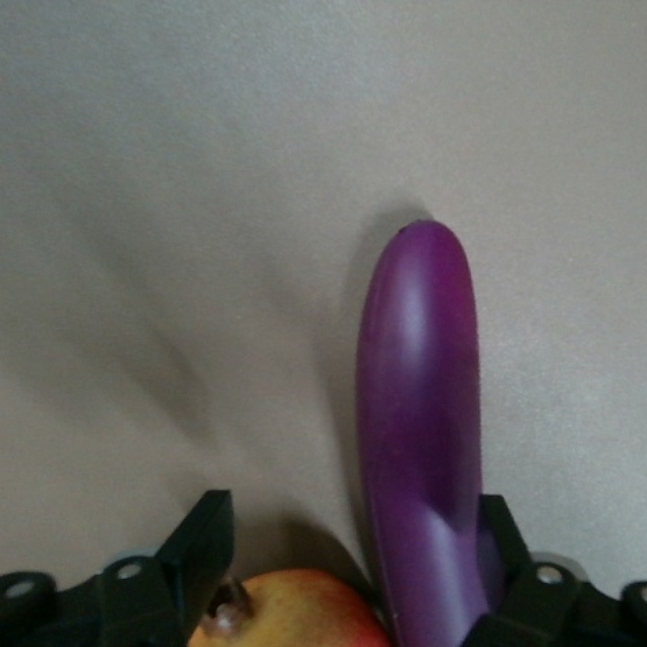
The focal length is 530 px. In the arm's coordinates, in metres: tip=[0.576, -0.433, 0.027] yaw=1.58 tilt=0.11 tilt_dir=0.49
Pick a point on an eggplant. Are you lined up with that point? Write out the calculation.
Eggplant: at (418, 410)
Spot straight below the gripper: (355, 490)
Gap right in the image ≈ 0.018 m
Gap up in the image ≈ 0.043 m
Image right, in the arm's axes = (cos(yaw), sin(yaw)) = (cos(1.58), sin(1.58)) = (-0.009, 1.000)
Image up, in the arm's axes = (-sin(yaw), cos(yaw)) = (-1.000, -0.009)
Move = gap right × image right + gap up × image up = 0.018 × (-0.009, 1.000) + 0.043 × (-1.000, -0.009) = (-0.043, 0.018) m
Goal = tip + move = (0.576, -0.433) + (-0.043, 0.018) = (0.533, -0.415) m
Length of the move = √((-0.043)² + 0.018²) = 0.047 m
Lined up (within 0.02 m)? 0.047 ≥ 0.02, so no
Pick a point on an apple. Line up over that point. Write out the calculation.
Apple: at (295, 617)
Spot straight below the gripper: (355, 490)
Gap right in the image ≈ -0.019 m
Gap up in the image ≈ -0.023 m
Image right, in the arm's axes = (cos(yaw), sin(yaw)) = (cos(1.58), sin(1.58)) = (-0.009, 1.000)
Image up, in the arm's axes = (-sin(yaw), cos(yaw)) = (-1.000, -0.009)
Move = gap right × image right + gap up × image up = -0.019 × (-0.009, 1.000) + (-0.023) × (-1.000, -0.009) = (0.023, -0.019) m
Goal = tip + move = (0.576, -0.433) + (0.023, -0.019) = (0.599, -0.452) m
Length of the move = √(0.023² + (-0.019)²) = 0.030 m
Lined up before moving (within 0.02 m)? 0.030 ≥ 0.02, so no
